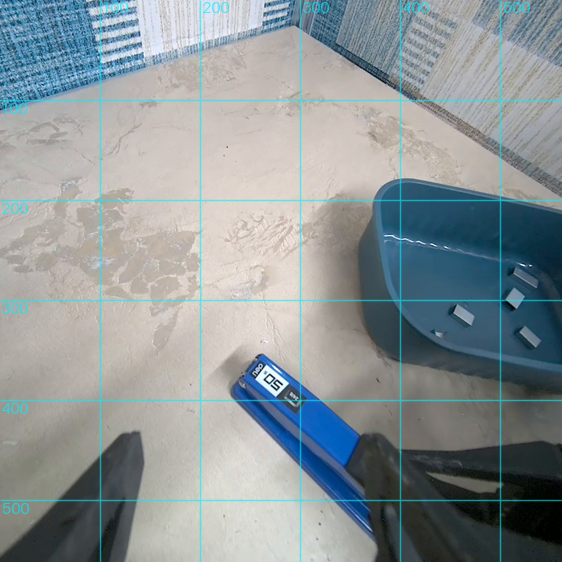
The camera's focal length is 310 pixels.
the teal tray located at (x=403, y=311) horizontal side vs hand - right
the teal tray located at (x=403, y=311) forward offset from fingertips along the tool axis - 0.125 m
